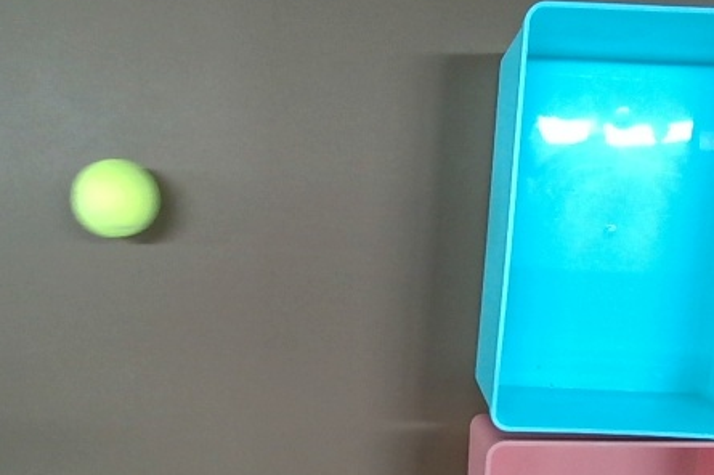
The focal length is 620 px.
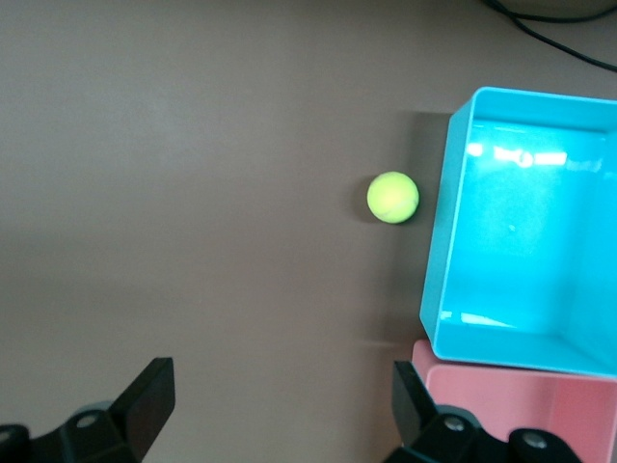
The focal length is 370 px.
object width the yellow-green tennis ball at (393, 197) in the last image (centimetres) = 6.6
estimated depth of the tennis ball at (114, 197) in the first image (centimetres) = 50.9
